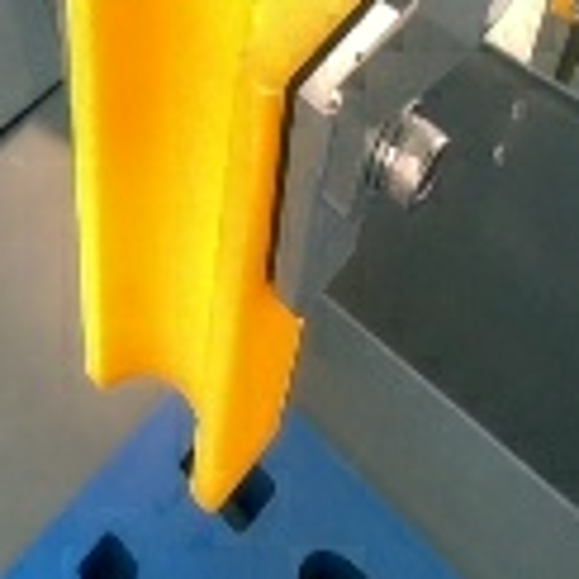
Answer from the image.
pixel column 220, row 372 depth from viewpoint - 15.0 cm
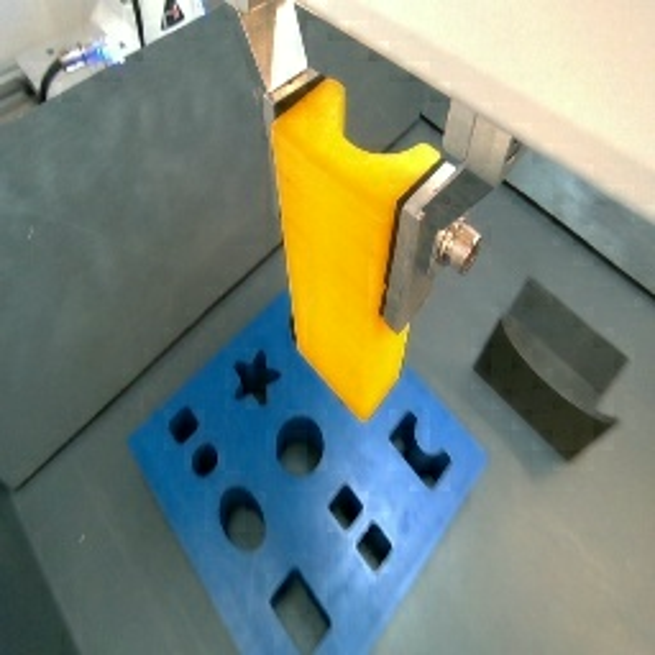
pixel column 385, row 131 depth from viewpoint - 59.2 cm
